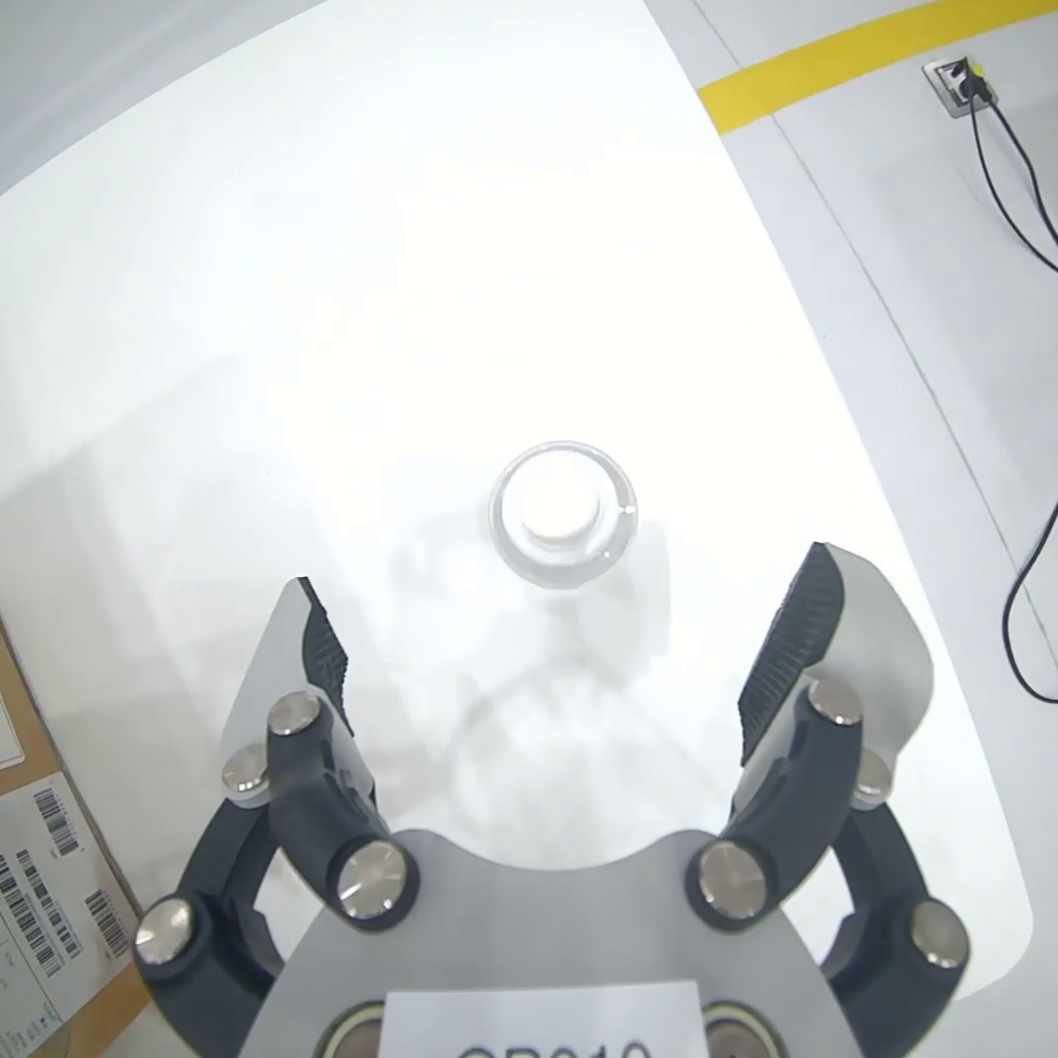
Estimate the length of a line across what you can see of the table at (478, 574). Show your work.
Real span ≈ 41.2 cm
Edges: (69, 761), (845, 408)
Span in the image = √((845 - 69)² + (761 - 408)²) = 853 px
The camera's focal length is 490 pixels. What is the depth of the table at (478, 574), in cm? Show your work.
Depth = focal length · real span / span in the image = 490 · 41.2 / 853 = 23.7 cm
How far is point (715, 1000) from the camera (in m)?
0.049
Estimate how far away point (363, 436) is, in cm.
22.2
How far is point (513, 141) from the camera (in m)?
0.221
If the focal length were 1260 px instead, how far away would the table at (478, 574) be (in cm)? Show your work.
Depth = focal length · real span / span in the image = 1260 · 41.2 / 853 = 60.9 cm
